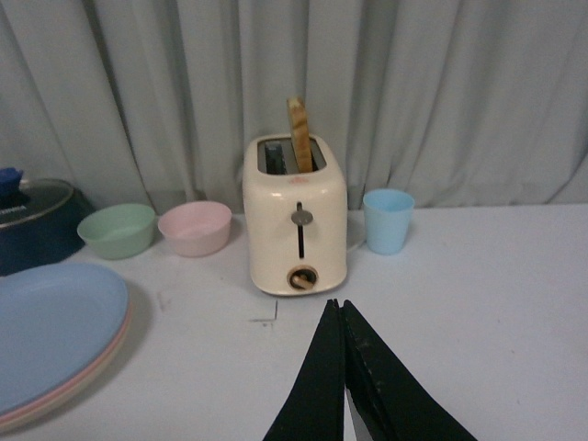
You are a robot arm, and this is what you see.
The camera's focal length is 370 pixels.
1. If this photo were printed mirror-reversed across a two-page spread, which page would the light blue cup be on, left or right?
left
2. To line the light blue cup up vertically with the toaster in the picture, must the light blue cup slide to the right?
no
